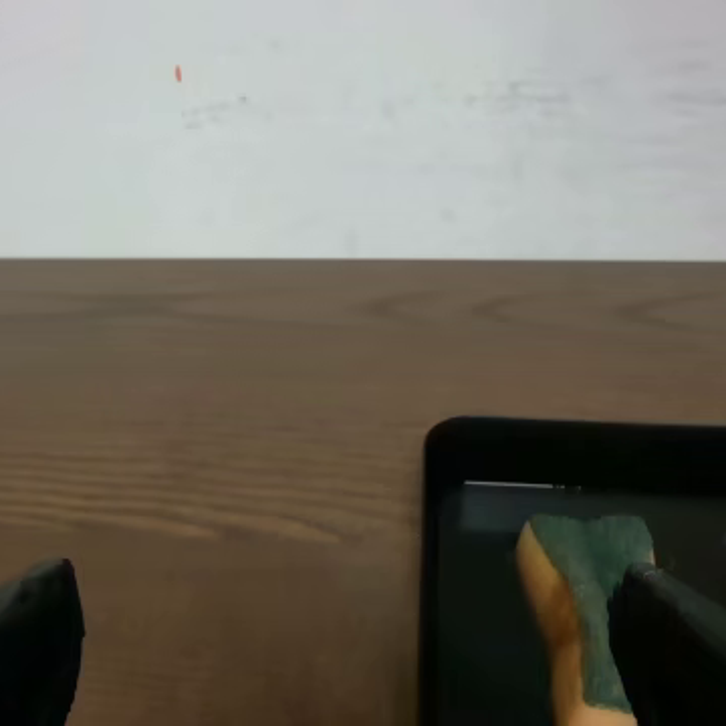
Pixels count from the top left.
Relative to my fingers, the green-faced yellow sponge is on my right.
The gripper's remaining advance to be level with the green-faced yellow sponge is 0.14 m.
